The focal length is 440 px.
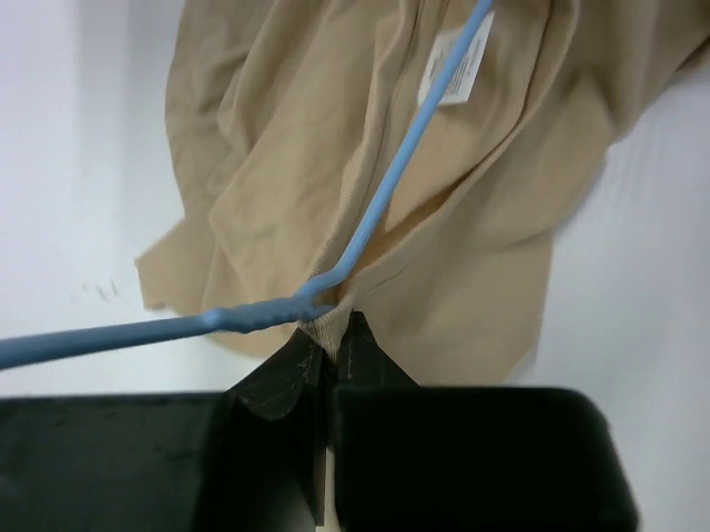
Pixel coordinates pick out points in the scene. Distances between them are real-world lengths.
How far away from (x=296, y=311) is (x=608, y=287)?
0.637 feet

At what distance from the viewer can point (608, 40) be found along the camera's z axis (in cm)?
21.5

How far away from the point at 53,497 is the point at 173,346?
36.1cm

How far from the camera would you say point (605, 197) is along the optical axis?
23.2cm

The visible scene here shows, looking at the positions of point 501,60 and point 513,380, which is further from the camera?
point 513,380

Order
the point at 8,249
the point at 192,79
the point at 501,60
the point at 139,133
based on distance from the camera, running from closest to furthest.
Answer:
the point at 501,60 < the point at 192,79 < the point at 139,133 < the point at 8,249

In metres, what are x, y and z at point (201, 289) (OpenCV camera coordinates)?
(-0.118, 0.017, 0.325)

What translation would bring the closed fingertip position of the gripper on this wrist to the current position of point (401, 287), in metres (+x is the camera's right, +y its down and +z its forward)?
(0.030, -0.007, 0.096)

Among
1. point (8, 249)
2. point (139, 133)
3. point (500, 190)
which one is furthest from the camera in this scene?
point (8, 249)

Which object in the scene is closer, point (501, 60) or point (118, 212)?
point (501, 60)

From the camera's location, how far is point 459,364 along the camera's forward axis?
26.0 centimetres

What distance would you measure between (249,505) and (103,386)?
16.71 inches

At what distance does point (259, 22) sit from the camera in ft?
0.963

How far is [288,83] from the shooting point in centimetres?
26.5

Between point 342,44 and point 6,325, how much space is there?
1.493ft

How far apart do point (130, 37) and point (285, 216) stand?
223mm

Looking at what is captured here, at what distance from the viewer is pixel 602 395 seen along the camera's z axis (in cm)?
24.2

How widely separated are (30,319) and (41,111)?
0.670 ft

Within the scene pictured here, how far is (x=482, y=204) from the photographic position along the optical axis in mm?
234

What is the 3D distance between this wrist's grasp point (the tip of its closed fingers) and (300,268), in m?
0.128

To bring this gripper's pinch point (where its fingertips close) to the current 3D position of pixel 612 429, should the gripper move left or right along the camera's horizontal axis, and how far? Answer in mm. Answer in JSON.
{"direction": "right", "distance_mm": 26}

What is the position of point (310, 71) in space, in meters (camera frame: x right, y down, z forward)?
(-0.029, -0.115, 0.254)

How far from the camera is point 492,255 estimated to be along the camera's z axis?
0.817ft

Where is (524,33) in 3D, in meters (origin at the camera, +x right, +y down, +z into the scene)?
(0.077, -0.109, 0.202)

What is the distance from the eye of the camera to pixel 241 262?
0.293 m

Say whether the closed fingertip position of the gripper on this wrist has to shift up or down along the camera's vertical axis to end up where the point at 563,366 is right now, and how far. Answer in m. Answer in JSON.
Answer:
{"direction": "down", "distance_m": 0.039}

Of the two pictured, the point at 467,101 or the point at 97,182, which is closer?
the point at 467,101
